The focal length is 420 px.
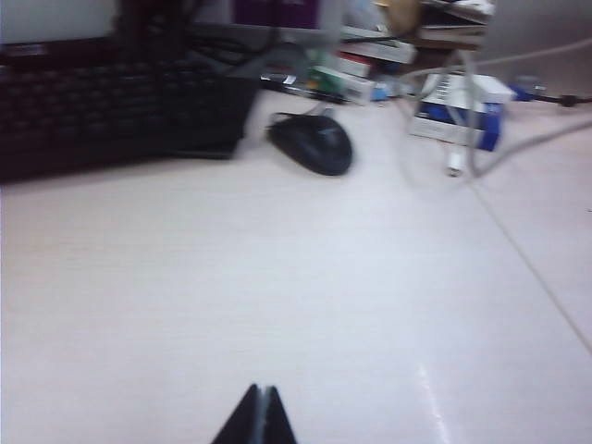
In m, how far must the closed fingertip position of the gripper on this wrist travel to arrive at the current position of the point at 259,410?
0.004

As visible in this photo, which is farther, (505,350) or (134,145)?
(134,145)

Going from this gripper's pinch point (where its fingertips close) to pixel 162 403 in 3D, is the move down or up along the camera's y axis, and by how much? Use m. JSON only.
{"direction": "down", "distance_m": 0.055}

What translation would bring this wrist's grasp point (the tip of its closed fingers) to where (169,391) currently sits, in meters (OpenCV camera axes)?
(-0.062, 0.051, 0.129)

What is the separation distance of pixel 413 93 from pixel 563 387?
0.45m

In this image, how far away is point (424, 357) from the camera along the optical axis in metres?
0.25

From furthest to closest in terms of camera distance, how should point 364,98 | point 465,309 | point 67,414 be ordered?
point 364,98, point 465,309, point 67,414

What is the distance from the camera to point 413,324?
0.883 ft

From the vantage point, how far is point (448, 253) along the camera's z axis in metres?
0.33

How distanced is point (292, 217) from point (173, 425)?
185 millimetres

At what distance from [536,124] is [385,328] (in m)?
0.41

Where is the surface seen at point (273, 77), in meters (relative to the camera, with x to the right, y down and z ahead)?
(-0.042, -0.203, 0.583)

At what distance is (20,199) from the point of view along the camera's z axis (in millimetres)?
347

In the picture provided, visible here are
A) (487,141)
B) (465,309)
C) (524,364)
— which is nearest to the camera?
(524,364)

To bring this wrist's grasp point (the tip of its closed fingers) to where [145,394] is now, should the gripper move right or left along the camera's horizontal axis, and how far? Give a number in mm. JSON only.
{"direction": "left", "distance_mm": 74}

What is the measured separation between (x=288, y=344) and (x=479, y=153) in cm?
33.2

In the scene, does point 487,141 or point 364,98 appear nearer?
point 487,141

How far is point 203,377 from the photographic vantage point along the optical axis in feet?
0.76

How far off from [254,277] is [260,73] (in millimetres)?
381

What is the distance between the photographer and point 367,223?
35.1 cm

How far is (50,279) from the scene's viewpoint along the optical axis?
280mm

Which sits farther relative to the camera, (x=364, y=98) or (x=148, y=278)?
(x=364, y=98)

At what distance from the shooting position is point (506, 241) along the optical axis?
342 millimetres

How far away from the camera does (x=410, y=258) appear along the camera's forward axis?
0.32 metres

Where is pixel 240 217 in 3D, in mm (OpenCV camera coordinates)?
(-53, -4, 346)

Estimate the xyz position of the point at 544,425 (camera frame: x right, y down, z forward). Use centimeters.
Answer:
(12.6, 10.6, 22.0)

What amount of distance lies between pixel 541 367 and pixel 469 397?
0.05m
